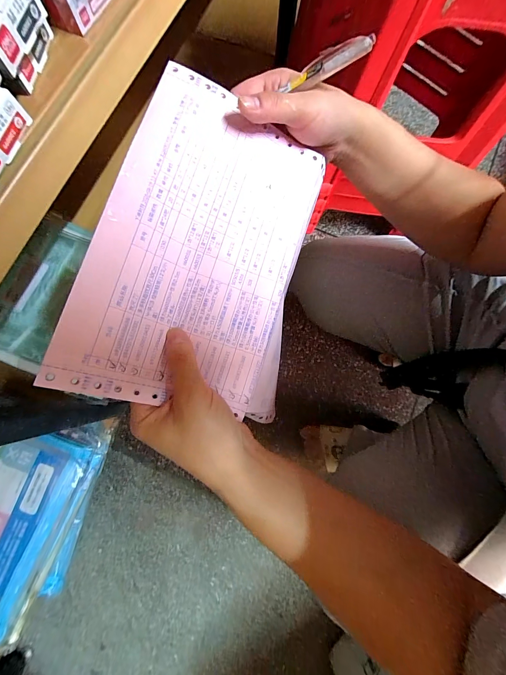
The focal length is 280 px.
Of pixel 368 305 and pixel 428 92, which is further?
pixel 428 92

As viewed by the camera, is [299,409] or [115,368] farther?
[299,409]

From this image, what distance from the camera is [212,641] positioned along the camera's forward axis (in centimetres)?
57.0

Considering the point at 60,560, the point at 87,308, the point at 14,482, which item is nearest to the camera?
the point at 87,308

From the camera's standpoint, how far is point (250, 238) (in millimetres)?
221

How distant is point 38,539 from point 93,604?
0.326 m

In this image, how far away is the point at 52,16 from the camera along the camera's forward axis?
222 millimetres

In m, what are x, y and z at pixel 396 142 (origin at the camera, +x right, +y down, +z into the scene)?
(0.131, -0.179, 0.248)

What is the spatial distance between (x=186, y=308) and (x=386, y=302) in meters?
0.321

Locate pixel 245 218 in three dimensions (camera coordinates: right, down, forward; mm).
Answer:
(-6, -97, 220)

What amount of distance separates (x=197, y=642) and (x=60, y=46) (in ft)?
3.007

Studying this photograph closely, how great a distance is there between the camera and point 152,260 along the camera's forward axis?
7.53 inches

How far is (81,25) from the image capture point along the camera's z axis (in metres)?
0.223

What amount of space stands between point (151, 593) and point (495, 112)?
1.052 m

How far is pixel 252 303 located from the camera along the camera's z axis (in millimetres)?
218

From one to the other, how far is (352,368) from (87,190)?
737 millimetres

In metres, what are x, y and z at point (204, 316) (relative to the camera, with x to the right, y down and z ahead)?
(-0.037, -0.017, 0.208)

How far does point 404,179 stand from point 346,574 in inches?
13.04

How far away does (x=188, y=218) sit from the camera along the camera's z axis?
7.96 inches

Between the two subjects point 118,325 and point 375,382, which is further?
point 375,382

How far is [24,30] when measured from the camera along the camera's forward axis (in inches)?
7.49

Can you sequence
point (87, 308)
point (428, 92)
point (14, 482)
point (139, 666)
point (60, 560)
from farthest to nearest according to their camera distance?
point (428, 92) → point (139, 666) → point (60, 560) → point (14, 482) → point (87, 308)

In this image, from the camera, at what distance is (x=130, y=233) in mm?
182
